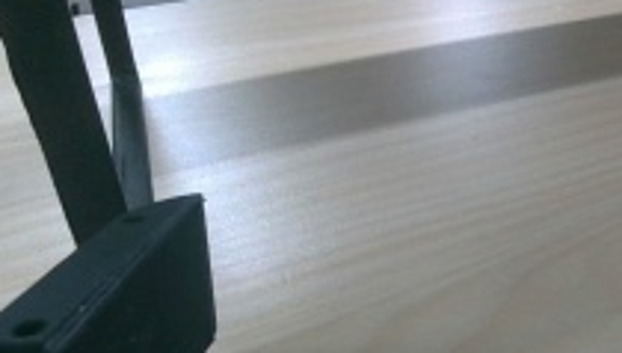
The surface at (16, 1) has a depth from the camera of 116 millimetres.
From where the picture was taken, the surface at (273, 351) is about 140 millimetres away.
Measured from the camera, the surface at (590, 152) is 199 millimetres away.
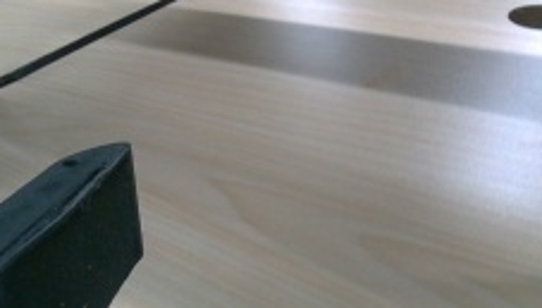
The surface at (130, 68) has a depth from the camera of 345 millimetres.
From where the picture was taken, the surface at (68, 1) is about 483 millimetres away.
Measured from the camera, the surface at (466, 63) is 298 millimetres away.
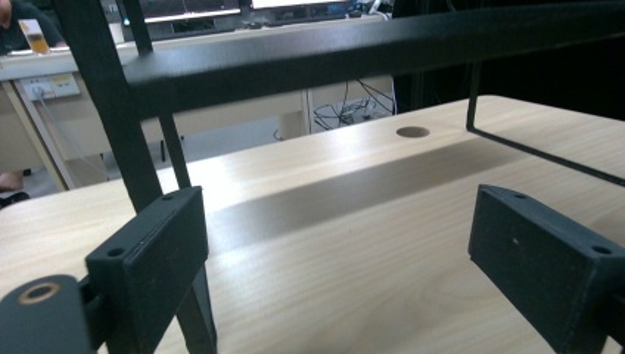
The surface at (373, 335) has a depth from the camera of 155 millimetres.
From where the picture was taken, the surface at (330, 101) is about 1586 millimetres away.
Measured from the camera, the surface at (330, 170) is 336 millimetres away.
